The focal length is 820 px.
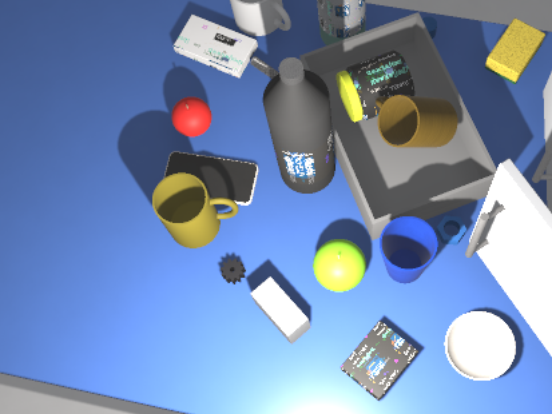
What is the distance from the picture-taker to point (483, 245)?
1140 millimetres

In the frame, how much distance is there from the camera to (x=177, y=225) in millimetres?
1170

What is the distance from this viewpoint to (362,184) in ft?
4.19

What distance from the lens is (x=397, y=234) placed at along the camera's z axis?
118.1cm

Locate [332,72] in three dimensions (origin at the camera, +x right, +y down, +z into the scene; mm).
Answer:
(92, -220, 1351)

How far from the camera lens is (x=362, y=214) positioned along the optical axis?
1242 millimetres

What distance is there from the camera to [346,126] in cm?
131.5

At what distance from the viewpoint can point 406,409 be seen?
1.15 metres

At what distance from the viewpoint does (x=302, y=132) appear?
1.08 metres

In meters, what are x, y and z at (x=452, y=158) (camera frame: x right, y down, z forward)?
(0.277, -0.077, 1.277)

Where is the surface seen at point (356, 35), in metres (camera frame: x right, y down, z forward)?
(0.126, -0.268, 1.288)

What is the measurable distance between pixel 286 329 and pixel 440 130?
1.191 feet

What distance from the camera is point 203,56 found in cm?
136.5

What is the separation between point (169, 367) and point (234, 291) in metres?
0.15
